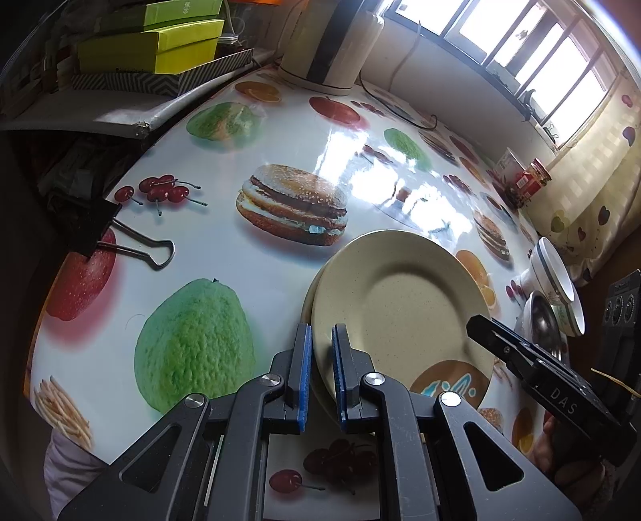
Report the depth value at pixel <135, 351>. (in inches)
4 inches

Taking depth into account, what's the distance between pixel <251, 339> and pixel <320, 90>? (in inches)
16 inches

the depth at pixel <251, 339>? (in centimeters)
14 centimeters

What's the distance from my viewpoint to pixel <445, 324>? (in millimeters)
159 millimeters

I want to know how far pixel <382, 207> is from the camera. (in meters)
0.24 meters

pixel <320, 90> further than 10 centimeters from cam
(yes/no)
Yes

